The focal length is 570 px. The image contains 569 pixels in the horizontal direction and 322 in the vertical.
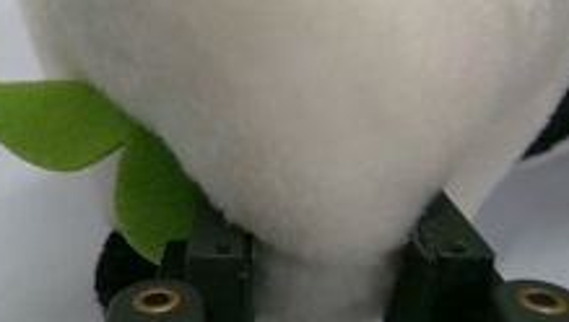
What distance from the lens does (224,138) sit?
0.262 feet

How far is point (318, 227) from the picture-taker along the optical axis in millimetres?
82

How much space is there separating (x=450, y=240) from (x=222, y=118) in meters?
0.036

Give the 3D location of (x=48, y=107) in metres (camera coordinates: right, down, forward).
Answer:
(-0.039, -0.009, 0.091)

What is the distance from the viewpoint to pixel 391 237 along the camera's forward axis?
86 millimetres

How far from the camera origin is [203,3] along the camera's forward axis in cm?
8.7

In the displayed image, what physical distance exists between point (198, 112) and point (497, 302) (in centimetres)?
4.6

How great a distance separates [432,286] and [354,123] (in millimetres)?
24

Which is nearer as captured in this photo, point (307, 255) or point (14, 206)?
point (307, 255)

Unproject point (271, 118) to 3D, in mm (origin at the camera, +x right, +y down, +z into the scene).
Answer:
(-2, -6, 76)

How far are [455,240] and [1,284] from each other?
115 millimetres

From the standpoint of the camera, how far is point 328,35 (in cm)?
8.9

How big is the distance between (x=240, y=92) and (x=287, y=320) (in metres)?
0.040

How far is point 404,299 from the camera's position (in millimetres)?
85

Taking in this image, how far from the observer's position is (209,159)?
0.274 feet

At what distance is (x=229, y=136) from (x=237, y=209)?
1.2 centimetres

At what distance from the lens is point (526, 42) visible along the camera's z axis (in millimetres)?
102

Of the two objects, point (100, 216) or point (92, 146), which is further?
point (100, 216)

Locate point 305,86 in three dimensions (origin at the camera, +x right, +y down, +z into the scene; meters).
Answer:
(0.003, -0.011, 0.084)

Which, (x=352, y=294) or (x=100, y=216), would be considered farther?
(x=100, y=216)

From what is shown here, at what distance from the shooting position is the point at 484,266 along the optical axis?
7.5 cm
